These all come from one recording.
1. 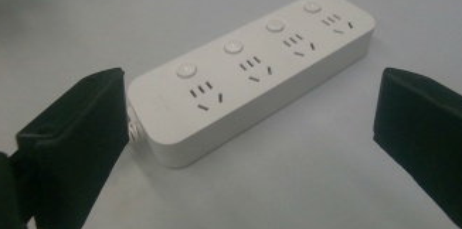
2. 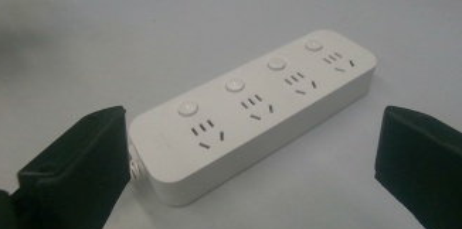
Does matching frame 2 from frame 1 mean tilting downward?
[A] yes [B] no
B
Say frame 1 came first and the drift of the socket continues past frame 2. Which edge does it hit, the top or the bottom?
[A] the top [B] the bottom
B
